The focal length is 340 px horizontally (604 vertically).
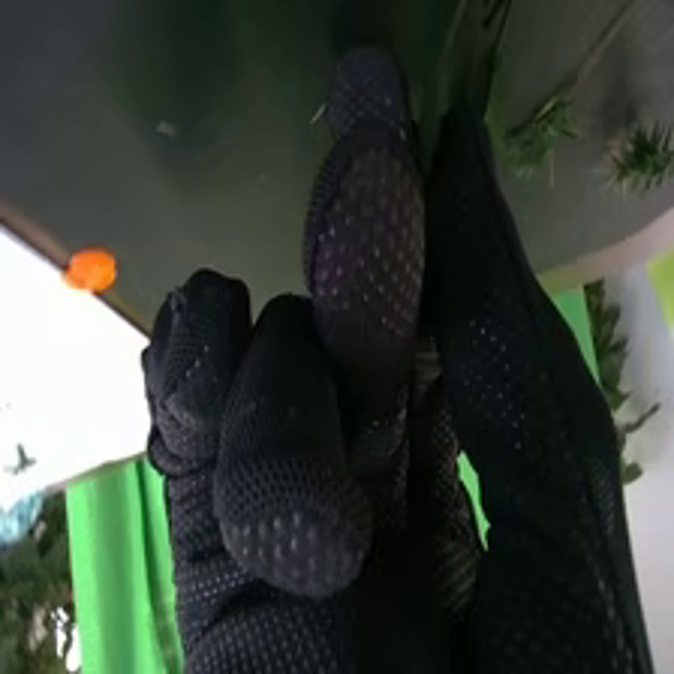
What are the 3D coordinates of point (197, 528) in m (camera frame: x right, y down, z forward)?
(-0.032, 0.025, 0.077)

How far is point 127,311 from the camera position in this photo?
6.09 inches

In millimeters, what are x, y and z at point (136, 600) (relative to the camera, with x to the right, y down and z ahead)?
(-726, 535, 1204)

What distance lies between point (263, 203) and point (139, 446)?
336mm

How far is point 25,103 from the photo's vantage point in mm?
76

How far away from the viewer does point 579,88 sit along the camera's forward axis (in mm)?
131

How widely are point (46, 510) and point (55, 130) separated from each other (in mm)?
3102

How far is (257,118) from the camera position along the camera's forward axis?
9.5 centimetres

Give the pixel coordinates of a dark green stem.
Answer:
[485, 52]

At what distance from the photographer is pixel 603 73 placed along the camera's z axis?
0.129 metres

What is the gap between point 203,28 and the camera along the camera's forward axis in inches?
2.91

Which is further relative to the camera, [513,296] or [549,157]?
[549,157]

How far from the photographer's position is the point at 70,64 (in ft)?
0.237

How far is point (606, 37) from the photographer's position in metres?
0.115

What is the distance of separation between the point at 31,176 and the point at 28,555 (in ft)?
9.614

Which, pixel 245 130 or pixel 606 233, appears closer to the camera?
pixel 245 130

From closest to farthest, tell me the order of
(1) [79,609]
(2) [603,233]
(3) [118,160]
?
(3) [118,160] → (2) [603,233] → (1) [79,609]

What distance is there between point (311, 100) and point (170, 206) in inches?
2.06
